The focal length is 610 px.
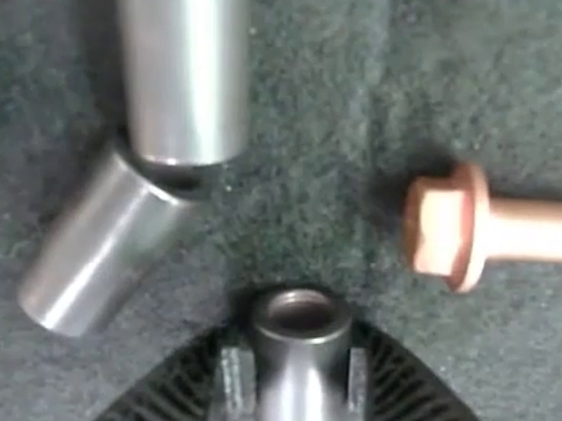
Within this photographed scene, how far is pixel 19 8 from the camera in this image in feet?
0.339

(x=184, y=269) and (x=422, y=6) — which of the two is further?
(x=184, y=269)

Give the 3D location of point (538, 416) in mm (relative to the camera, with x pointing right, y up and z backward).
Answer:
(64, -52, -151)

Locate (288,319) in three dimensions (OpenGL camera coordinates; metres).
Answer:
(0.002, -0.023, -0.130)

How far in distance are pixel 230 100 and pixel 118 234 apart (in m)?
0.032

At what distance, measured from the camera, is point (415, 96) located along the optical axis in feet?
0.366

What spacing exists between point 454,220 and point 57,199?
76 millimetres

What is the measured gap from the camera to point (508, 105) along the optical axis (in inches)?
4.40

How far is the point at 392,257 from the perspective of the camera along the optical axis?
12.9 cm

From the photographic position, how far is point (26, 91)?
0.362 feet

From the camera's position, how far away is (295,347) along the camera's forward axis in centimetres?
11.2

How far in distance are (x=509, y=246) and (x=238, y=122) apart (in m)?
0.057

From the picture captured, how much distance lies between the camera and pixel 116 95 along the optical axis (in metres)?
0.112

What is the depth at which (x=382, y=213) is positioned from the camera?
0.124 meters

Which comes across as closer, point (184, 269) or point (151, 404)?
point (151, 404)

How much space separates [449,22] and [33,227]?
0.089 metres

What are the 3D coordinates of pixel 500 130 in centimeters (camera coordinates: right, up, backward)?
(4.1, 1.5, -11.4)

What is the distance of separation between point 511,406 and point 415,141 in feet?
0.254

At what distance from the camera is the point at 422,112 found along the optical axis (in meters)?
0.113
